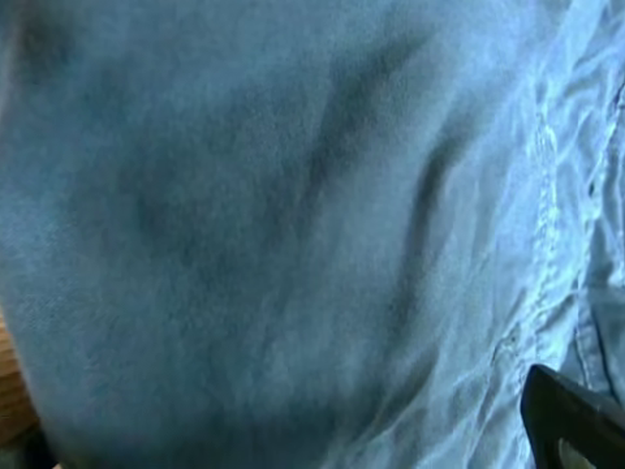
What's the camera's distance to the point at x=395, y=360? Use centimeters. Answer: It's 12.7 centimeters away.
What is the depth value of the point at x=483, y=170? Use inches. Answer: Depth: 5.7 inches.
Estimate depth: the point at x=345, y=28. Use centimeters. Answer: The point at x=345, y=28 sits about 10.5 centimeters away.
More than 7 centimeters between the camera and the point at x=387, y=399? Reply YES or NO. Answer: YES
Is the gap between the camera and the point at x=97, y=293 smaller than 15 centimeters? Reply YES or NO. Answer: YES
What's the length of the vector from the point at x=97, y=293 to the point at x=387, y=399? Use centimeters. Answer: Somewhere around 8.7 centimeters.
